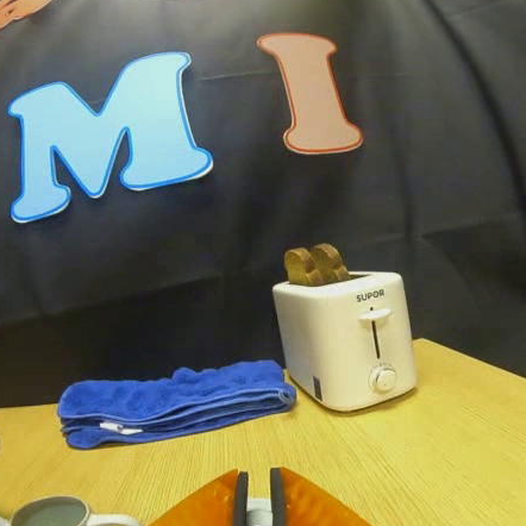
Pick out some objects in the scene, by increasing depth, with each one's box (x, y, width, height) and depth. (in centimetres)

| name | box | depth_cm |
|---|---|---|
| white toaster | [273, 271, 144, 141] | 41.5 |
| blue towel | [57, 361, 238, 88] | 47.4 |
| blue letter M | [8, 52, 204, 172] | 58.9 |
| brown letter I | [257, 33, 106, 121] | 64.8 |

